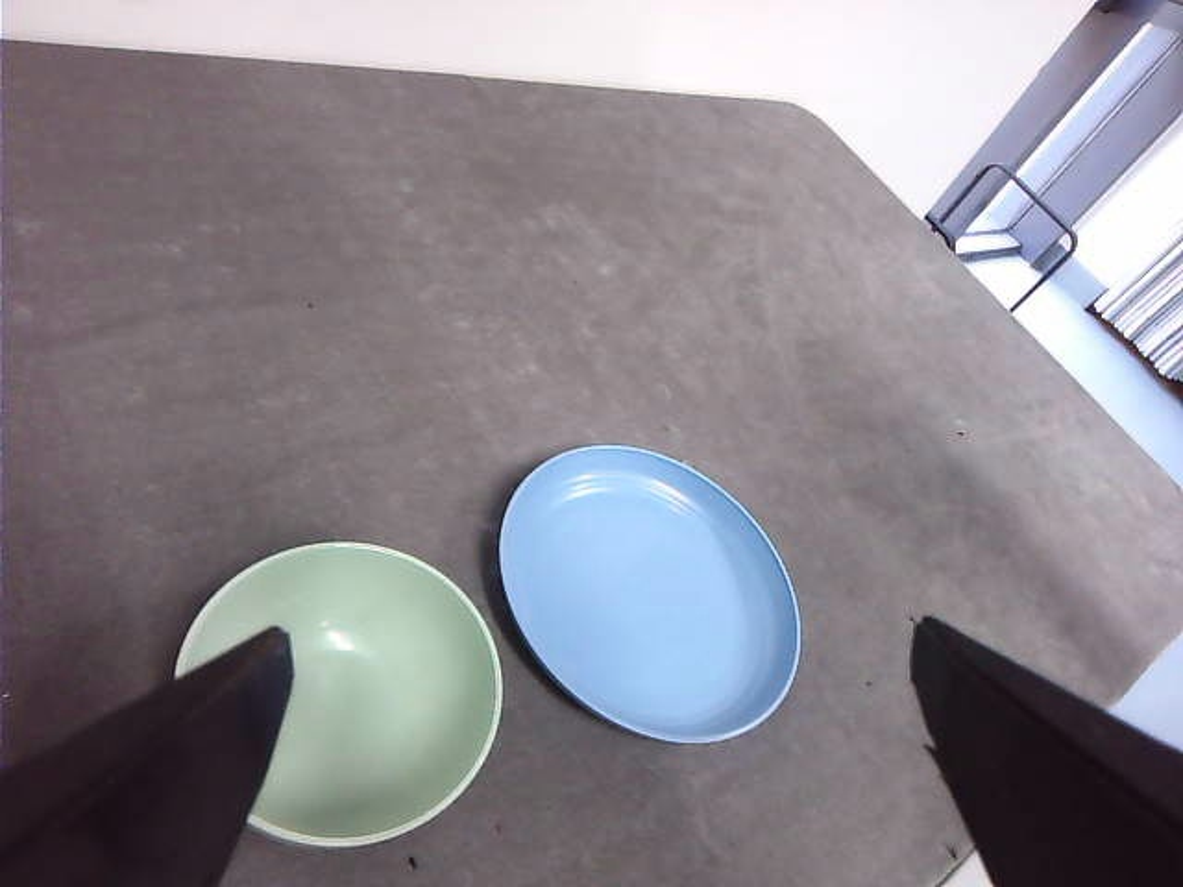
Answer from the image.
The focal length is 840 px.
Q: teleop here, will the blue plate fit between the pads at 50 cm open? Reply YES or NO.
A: YES
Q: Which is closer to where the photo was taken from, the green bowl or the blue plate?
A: the green bowl
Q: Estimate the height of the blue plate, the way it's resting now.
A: 2.1 cm
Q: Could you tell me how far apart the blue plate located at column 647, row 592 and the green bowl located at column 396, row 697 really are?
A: 17.2 cm
